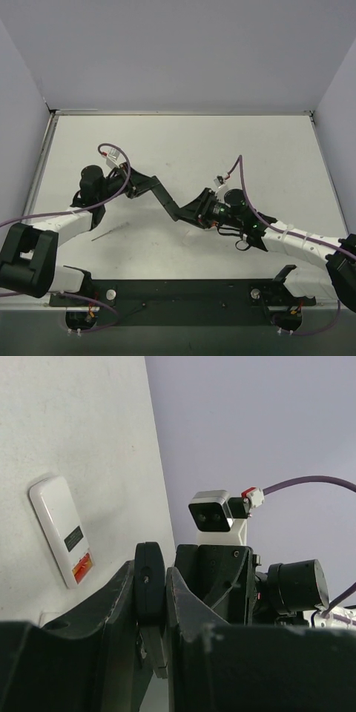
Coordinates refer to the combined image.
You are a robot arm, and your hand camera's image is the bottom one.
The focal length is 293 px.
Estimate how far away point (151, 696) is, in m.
0.587
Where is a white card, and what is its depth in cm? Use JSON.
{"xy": [63, 529], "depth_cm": 33.0}
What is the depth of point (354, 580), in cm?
78.5
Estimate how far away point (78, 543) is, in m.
0.357
